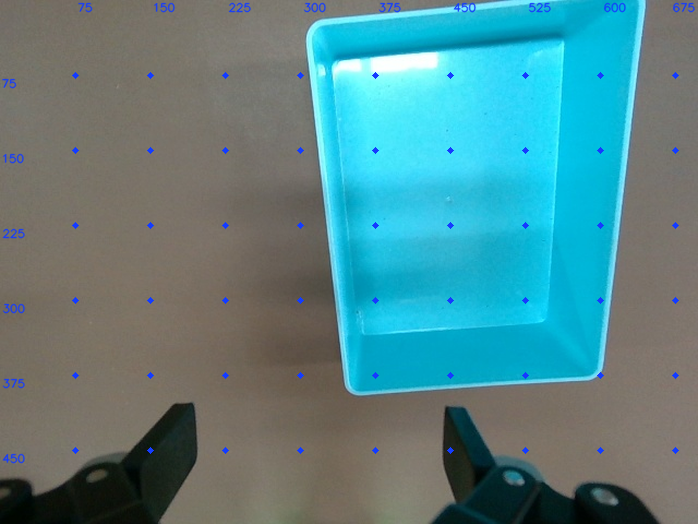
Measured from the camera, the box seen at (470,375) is 40.2cm away.
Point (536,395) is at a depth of 51.5cm.
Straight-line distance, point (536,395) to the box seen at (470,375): 16.8cm.
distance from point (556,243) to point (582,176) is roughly 8.2cm
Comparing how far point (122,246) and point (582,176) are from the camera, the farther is point (122,246).
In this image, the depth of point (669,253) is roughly 45.5cm.
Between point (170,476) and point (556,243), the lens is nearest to point (170,476).
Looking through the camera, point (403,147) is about 42.6cm away.
